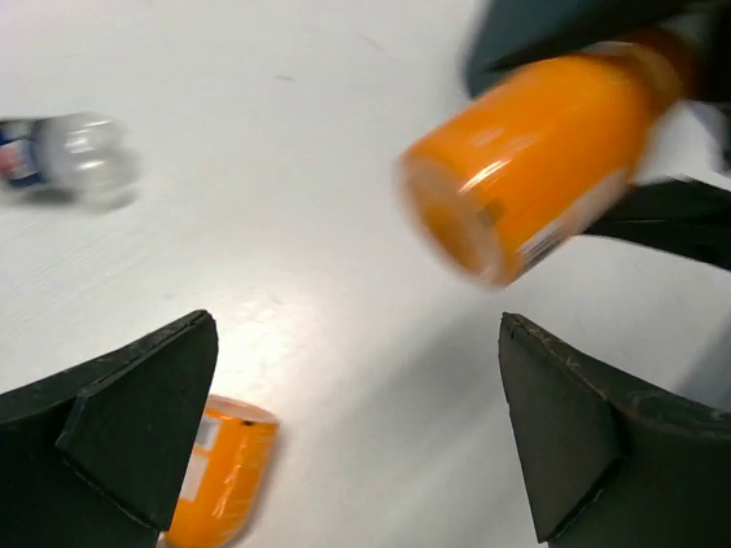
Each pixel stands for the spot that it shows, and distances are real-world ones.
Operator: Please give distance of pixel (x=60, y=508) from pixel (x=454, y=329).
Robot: 39.6 centimeters
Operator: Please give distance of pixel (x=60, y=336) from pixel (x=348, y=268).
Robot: 23.3 centimeters
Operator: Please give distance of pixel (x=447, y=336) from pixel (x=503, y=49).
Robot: 27.1 centimeters
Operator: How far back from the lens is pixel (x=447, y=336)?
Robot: 45.0 centimeters
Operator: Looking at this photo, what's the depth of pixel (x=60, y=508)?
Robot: 7.8 centimeters
